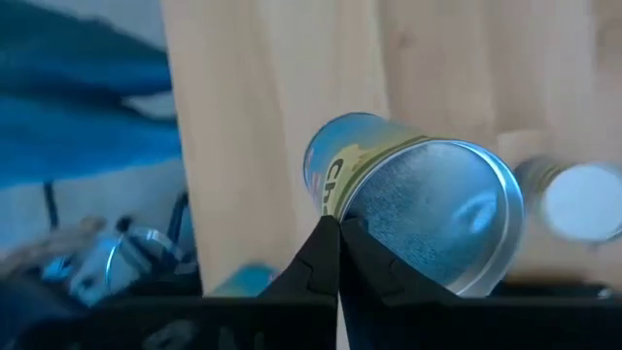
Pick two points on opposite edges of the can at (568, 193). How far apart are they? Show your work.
True size ≈ 6.3 cm
Opposite edges: (568, 161), (568, 238)
Size in pixels = 238 − 161 = 77 px
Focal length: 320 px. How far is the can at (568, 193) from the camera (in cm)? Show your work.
Depth = focal length × true size / size in pixels = 320 × 6.3 / 77 = 26.2 cm
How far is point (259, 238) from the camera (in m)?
0.290
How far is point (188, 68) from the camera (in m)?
0.292
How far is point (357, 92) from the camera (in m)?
0.248
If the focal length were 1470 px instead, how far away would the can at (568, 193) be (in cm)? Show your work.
Depth = focal length × true size / size in pixels = 1470 × 6.3 / 77 = 120.3 cm
